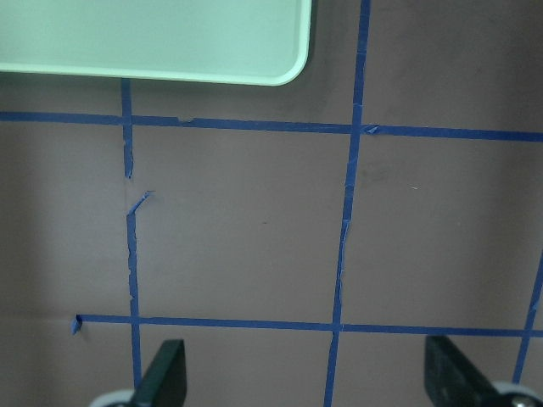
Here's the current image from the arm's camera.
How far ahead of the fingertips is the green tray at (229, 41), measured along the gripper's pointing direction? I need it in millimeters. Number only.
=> 260
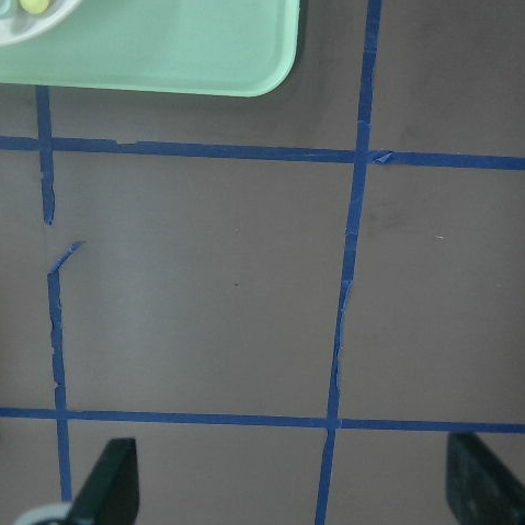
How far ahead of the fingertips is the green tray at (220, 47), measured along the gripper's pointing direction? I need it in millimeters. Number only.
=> 233
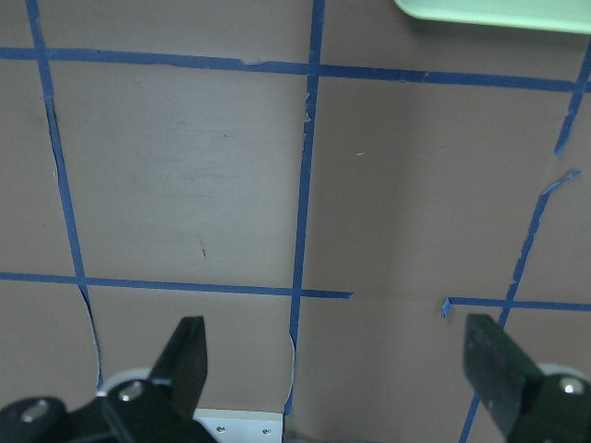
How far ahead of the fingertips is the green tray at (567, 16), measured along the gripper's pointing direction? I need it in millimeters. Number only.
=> 246
